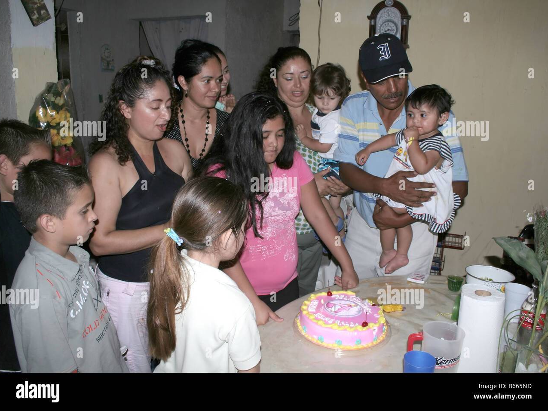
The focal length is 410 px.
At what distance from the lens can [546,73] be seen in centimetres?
342

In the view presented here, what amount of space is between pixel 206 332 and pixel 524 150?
343 centimetres

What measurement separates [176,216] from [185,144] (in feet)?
3.72

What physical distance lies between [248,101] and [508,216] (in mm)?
2955

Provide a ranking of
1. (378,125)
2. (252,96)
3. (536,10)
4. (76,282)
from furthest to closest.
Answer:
(536,10), (378,125), (252,96), (76,282)

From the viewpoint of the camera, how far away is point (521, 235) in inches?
125

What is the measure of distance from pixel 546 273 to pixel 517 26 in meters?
2.99

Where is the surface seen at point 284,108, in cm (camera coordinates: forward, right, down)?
(201, 5, -47)

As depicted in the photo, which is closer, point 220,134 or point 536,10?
point 220,134

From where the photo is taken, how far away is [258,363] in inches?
51.6

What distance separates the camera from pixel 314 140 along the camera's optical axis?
2.73 metres

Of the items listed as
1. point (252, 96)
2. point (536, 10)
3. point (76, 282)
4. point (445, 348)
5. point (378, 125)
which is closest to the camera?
point (445, 348)

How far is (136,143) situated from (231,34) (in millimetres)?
4308

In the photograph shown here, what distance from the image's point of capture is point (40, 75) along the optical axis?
269 cm

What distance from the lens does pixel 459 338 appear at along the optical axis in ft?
4.24

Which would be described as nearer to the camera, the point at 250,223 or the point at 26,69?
the point at 250,223

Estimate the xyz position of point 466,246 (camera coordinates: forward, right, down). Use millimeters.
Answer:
(3862, 1815, 382)

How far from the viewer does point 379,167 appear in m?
2.50

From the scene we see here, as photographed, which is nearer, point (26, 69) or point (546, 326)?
point (546, 326)

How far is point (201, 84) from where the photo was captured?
2353mm

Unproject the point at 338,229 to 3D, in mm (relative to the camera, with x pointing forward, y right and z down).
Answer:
(2953, 467, 172)

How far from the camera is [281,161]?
2.04 metres

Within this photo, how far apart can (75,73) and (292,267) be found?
5.33m
